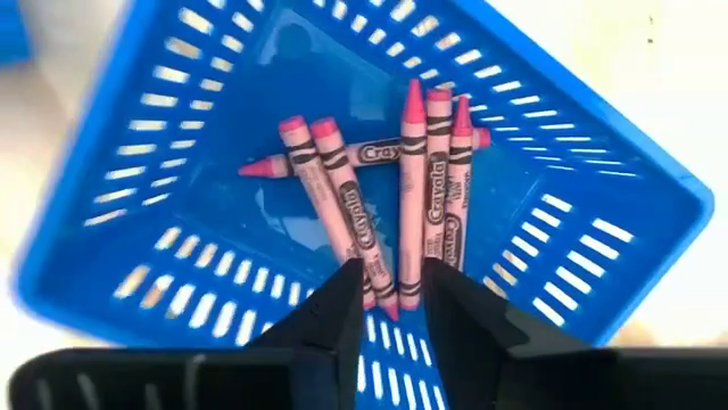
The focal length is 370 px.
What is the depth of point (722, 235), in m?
0.172
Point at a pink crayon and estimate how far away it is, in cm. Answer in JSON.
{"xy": [413, 160], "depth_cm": 12.4}
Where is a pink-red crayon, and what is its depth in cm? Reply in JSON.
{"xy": [324, 130], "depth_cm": 11.8}
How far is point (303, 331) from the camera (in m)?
0.063
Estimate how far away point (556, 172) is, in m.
0.143
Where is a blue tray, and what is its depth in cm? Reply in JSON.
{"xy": [593, 210], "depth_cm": 13.0}
